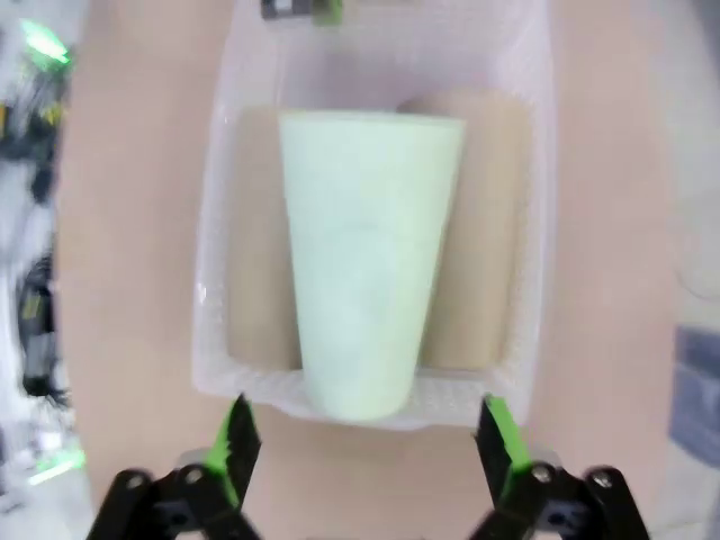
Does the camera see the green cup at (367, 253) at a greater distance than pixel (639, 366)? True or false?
false
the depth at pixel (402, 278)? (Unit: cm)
17.4 cm
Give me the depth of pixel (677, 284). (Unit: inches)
10.7 in
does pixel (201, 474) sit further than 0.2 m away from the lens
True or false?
false
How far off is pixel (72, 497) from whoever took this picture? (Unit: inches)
17.9 in
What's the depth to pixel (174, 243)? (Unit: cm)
32.3 cm
